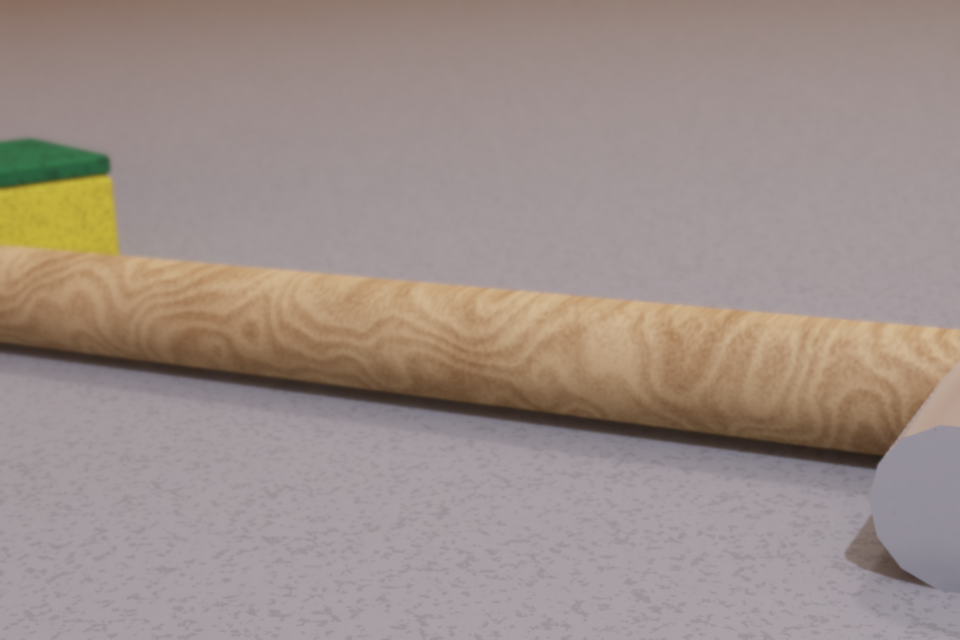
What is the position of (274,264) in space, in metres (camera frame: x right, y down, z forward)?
(-0.064, -0.017, 0.470)

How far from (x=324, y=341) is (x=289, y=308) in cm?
1.2

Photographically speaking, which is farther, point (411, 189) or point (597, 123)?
point (597, 123)

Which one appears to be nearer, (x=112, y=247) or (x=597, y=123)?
(x=112, y=247)

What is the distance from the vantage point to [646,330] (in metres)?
0.293

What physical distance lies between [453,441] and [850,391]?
0.079 meters

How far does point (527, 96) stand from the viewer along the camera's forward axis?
0.901 meters

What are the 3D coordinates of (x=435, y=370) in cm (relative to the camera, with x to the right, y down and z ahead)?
(-0.9, 1.1, 31.4)

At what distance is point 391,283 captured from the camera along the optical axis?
32.8 centimetres

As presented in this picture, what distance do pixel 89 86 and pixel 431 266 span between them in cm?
67.7

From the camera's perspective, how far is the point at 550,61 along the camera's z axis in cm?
112.3

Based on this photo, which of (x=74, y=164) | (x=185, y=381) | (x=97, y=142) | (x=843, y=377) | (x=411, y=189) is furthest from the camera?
(x=97, y=142)

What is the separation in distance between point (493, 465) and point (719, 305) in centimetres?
13.2

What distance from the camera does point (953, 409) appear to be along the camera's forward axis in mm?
229

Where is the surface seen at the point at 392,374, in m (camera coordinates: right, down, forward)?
(-0.019, 0.012, 0.320)

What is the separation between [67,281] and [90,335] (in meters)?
0.015

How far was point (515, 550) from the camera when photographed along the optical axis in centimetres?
24.8

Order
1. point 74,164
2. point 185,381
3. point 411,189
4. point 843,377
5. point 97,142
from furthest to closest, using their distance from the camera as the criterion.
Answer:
point 97,142 > point 411,189 > point 74,164 > point 185,381 > point 843,377

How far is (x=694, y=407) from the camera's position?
28.8cm

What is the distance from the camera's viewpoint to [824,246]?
1.529ft

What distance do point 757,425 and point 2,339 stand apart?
197 millimetres

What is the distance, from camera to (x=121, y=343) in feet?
1.164
